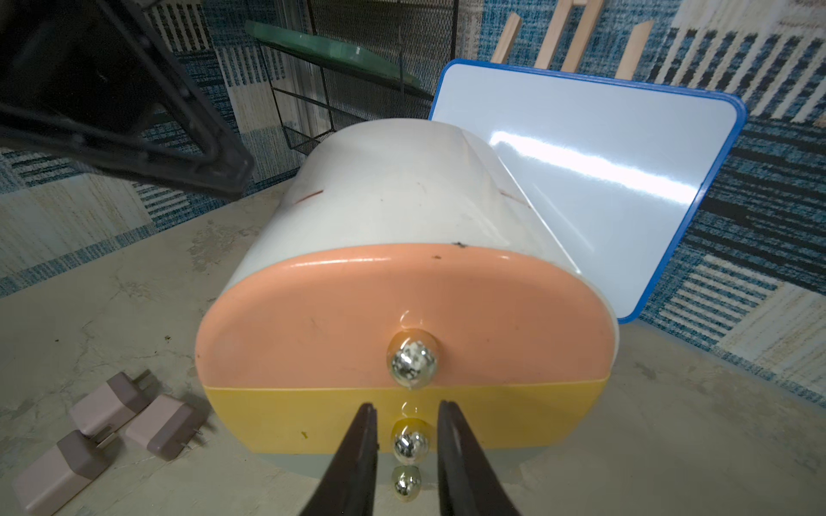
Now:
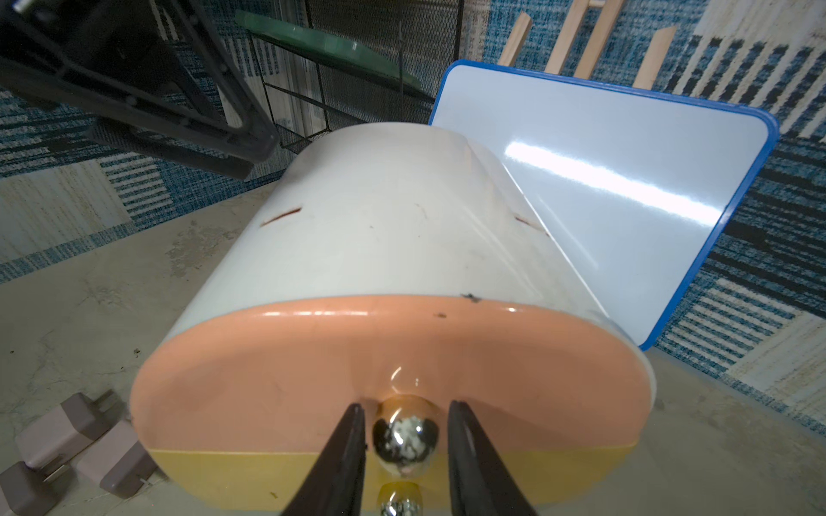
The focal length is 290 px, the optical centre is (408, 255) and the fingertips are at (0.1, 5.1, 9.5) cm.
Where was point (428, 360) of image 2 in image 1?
[429, 294]
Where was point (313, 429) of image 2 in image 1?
[342, 363]
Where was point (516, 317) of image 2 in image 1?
[494, 259]
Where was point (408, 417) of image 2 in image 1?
[414, 341]
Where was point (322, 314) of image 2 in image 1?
[346, 265]
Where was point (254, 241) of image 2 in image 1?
[288, 216]
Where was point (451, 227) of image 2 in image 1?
[445, 197]
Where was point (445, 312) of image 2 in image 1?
[440, 255]
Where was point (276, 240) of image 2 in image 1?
[305, 213]
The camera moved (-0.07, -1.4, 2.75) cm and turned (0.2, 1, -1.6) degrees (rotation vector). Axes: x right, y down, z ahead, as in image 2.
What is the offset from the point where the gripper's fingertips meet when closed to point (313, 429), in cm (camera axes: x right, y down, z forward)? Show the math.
In image 1: (342, 363)
Lens distortion: small
Without the rotation = (342, 363) rotated by (-0.2, -1, 1.6) degrees = (334, 363)
Disparity in y = 363 - 429 = -66 px
Pixels from centre = 363 - 255 = 108 px
Depth = (focal length × move down - pixels from centre × move ahead) / disparity = (290 × (-1.4) - 108 × 2.75) / (-66) = (-406 - 297) / (-66) = -703 / (-66) = 10.7 cm
Right of the camera ≈ -3.5 cm
Down from the camera ≈ 6.0 cm
From the fingertips = (right, down, depth) - fingertips = (-3.5, 6.0, 10.7) - (0.1, 5.1, 9.5) = (-3.6, 0.9, 1.2) cm
Between the fingers? maybe
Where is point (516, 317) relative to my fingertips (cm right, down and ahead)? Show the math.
In image 1: (494, 259)
Lens distortion: small, but non-square pixels can throw off triangulation
Depth by eye ≈ 9.3 cm
Right of the camera ≈ 3.5 cm
Down from the camera ≈ 1.8 cm
From the fingertips = (right, down, depth) - fingertips = (3.5, 1.8, 9.3) - (0.1, 5.1, 9.5) = (3.4, -3.3, -0.2) cm
Between the fingers? no
